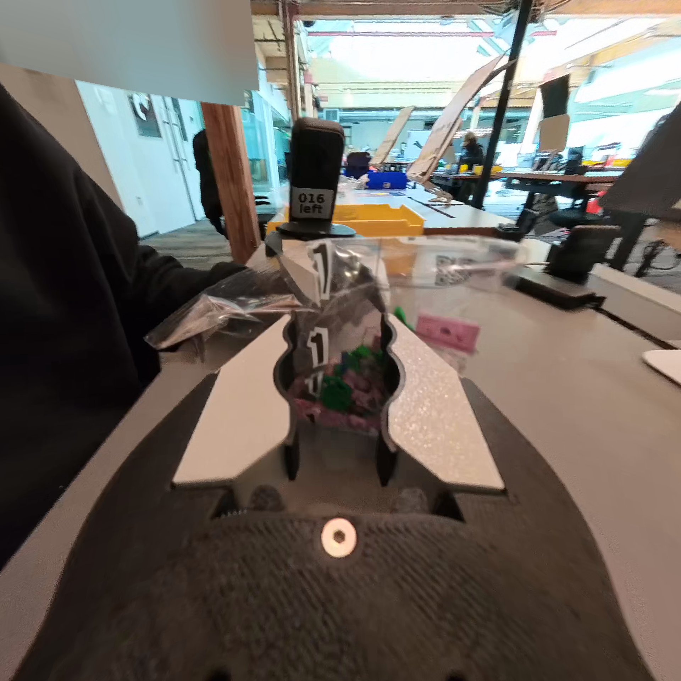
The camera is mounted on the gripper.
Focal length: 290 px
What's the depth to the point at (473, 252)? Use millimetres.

189 mm

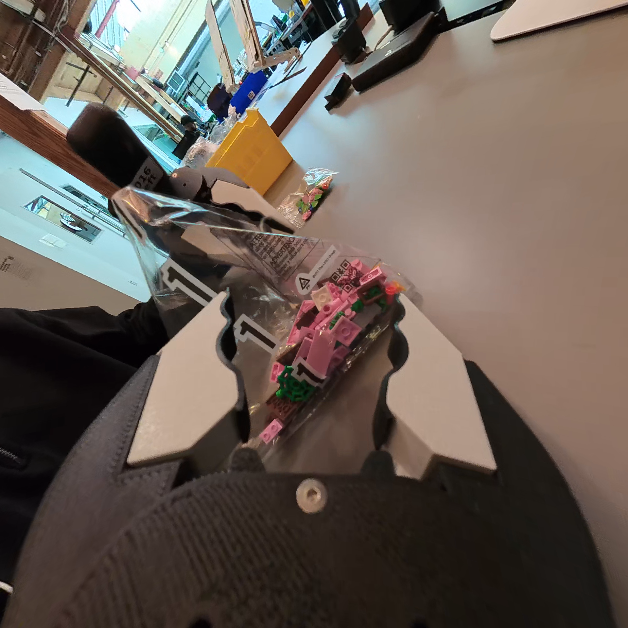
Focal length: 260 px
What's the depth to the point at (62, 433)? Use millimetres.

267 mm

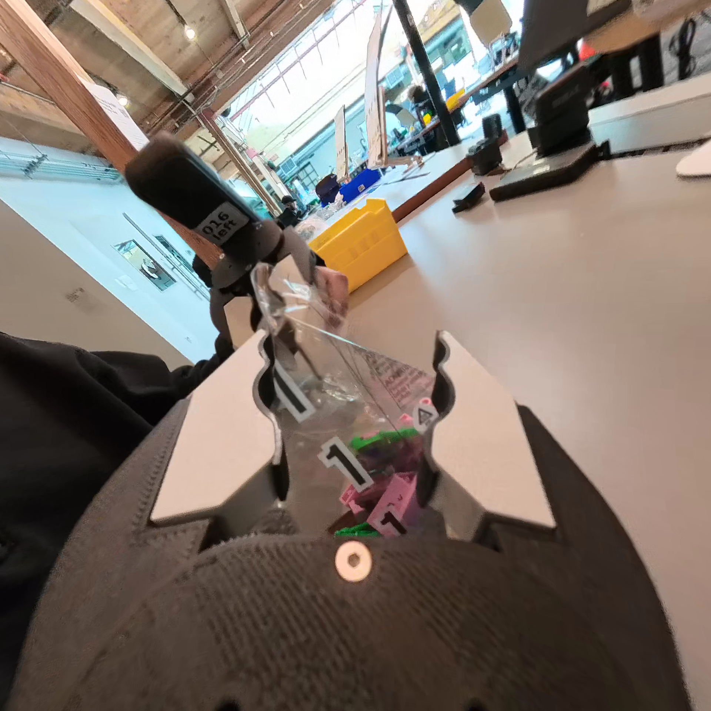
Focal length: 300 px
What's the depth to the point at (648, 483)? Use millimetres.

132 mm

